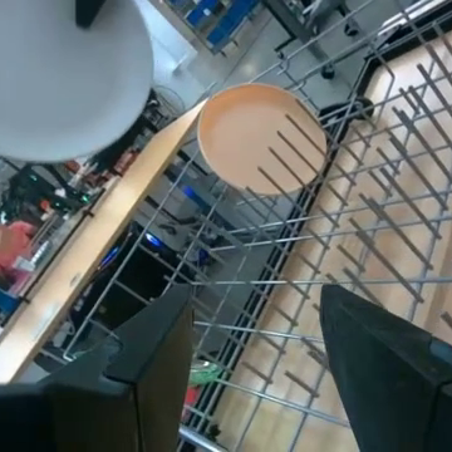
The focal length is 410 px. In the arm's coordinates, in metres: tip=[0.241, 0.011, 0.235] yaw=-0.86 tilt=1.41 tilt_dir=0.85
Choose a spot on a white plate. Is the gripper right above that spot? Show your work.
White plate: at (34, 82)
Going straight down, the gripper lands: below the image
Error right in the image ~ -0.133 m
Error up in the image ~ 0.290 m
Image right, in the arm's axes = (cos(yaw), sin(yaw)) = (cos(-0.86), sin(-0.86)) = (0.652, -0.758)
Image up, in the arm's axes = (-sin(yaw), cos(yaw)) = (0.758, 0.652)
Move = error right * image right + error up * image up = -0.133 * (0.652, -0.758) + 0.290 * (0.758, 0.652) = (0.133, 0.290) m
New position = tip + move = (0.241, 0.011) + (0.133, 0.290) = (0.374, 0.301) m
Distance to move = sqrt(0.133**2 + 0.290**2) = 0.319 m
Lined up (within 0.02 m)? 0.319 >= 0.02, so no
